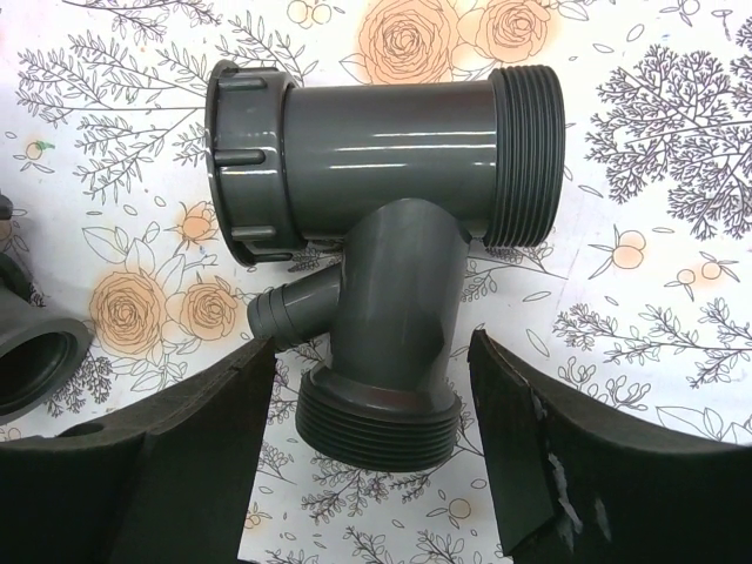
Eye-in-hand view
Q: Side offset from my fingertips to the dark grey T-shaped fitting located at (388, 154)?
A: Right: 0.5 cm.
Q: Project the fingertip-to-dark grey T-shaped fitting located at (388, 154) vector onto the approach axis: how long is it?
A: 3.5 cm.
